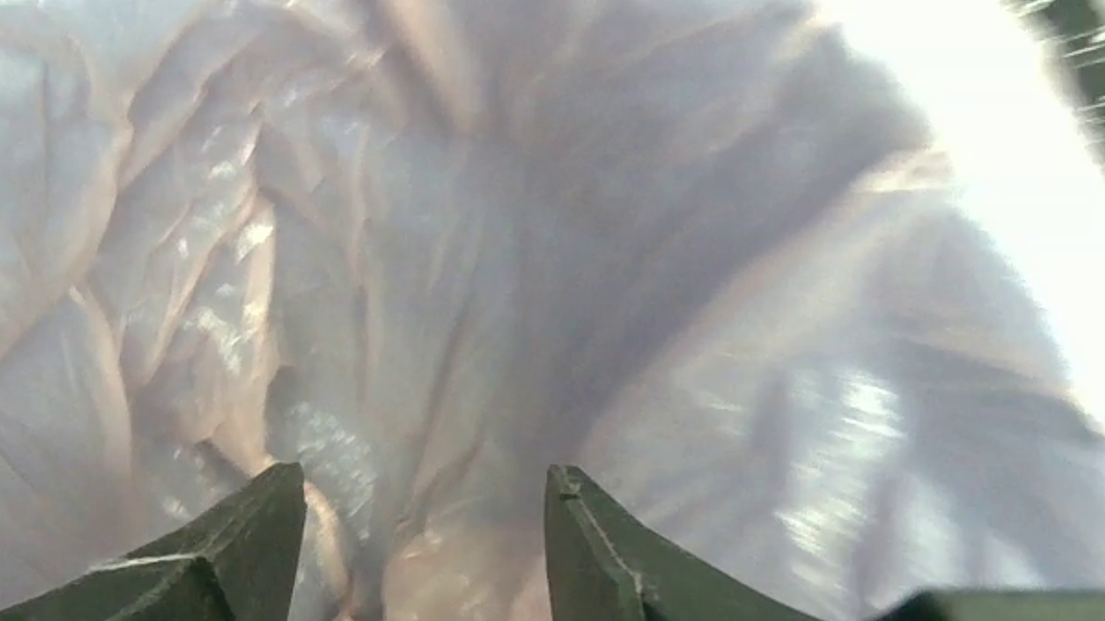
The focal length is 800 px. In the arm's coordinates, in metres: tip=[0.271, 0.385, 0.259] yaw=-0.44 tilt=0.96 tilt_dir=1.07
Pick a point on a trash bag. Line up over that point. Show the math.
Trash bag: pixel (422, 214)
Spot straight below the gripper: (395, 469)
Error right in the picture ~ 0.005 m
Error up in the picture ~ 0.073 m
Picture right, in the arm's axes = (cos(yaw), sin(yaw)) = (cos(-0.44), sin(-0.44)) = (0.905, -0.426)
Picture up, in the arm's axes = (-sin(yaw), cos(yaw)) = (0.426, 0.905)
Move = error right * picture right + error up * picture up = 0.005 * (0.905, -0.426) + 0.073 * (0.426, 0.905) = (0.036, 0.064) m
Goal = tip + move = (0.271, 0.385) + (0.036, 0.064) = (0.307, 0.449) m
Distance to move = sqrt(0.036**2 + 0.064**2) = 0.073 m
Lined up to begin with (within 0.02 m)? 0.073 >= 0.02, so no
